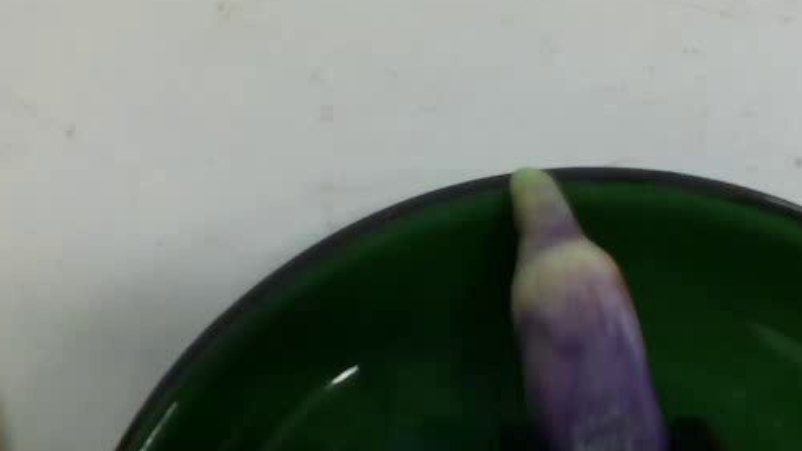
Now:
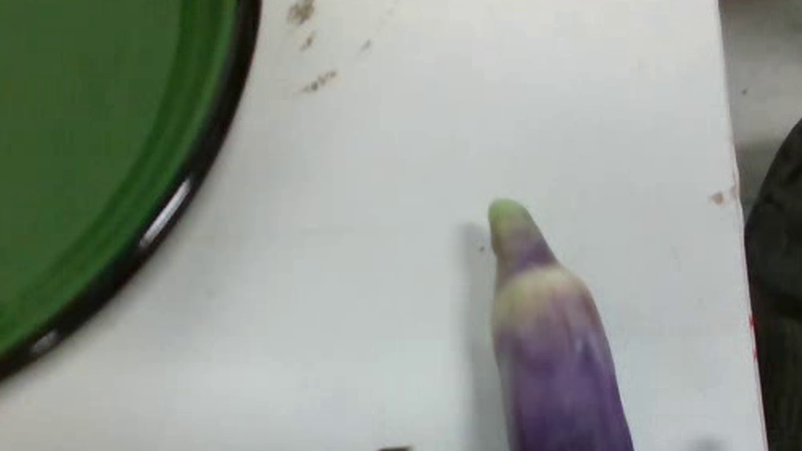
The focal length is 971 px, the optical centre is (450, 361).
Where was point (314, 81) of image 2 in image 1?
out of view
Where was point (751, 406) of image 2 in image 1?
out of view
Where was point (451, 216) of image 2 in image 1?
out of view
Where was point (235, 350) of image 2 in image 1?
out of view
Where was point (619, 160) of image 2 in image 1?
out of view
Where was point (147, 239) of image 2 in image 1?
out of view
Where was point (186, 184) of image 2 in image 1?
out of view
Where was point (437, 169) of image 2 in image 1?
out of view
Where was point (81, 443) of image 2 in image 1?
out of view
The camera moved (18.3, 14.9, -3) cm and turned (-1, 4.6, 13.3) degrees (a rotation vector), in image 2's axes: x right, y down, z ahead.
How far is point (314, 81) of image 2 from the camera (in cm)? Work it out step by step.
Same point in image 1: out of view, so can't triangulate
Depth ≈ 23.4 cm
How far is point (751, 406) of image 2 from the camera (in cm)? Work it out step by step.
Same point in image 1: out of view, so can't triangulate
Depth ≈ 21.9 cm
